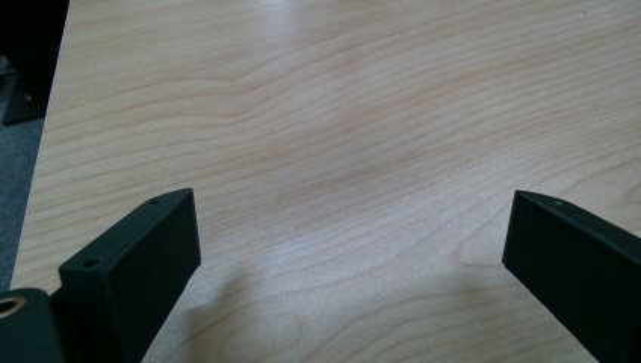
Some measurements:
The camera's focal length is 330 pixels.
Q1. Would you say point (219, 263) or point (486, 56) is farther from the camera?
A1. Probably point (486, 56).

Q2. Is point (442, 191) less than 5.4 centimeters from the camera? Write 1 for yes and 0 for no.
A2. 0

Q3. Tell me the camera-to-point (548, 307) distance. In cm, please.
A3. 7.7 centimeters, roughly.

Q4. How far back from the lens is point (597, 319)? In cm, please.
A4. About 6.5 centimeters from the camera.

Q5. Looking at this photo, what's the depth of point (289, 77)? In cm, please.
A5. 16.2 centimeters from the camera.

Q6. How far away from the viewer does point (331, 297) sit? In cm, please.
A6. It's 10.5 centimeters away.

